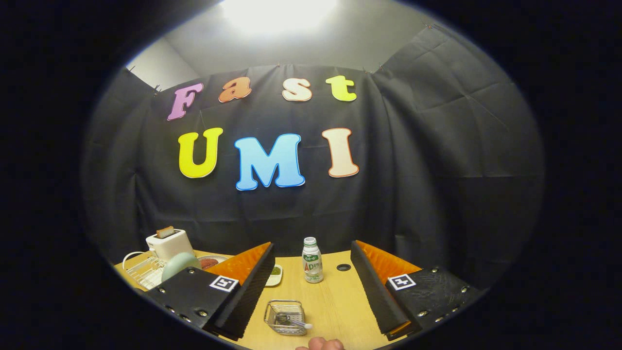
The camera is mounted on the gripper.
Distance to point (216, 193) exceeds distance to point (439, 133) by how much?
(1) 0.153m
(2) 0.302m
(1)
So how far away from us is point (210, 163) in this picture?
(1) 0.460m
(2) 0.301m
(3) 0.197m
(4) 0.702m
(4)
What's the z-distance of point (392, 235) from the camera?
(1) 0.785m
(2) 0.401m
(3) 1.536m
(4) 0.205m
(1)
What's the camera's distance to point (348, 221)?
(1) 1.630m
(2) 0.796m
(2)
how far point (403, 132) from point (210, 163)
(1) 1.049m
(2) 0.682m
(1)
Distance of point (403, 132) from the lens?
(1) 0.458m
(2) 1.189m
(3) 0.284m
(4) 0.738m
(4)
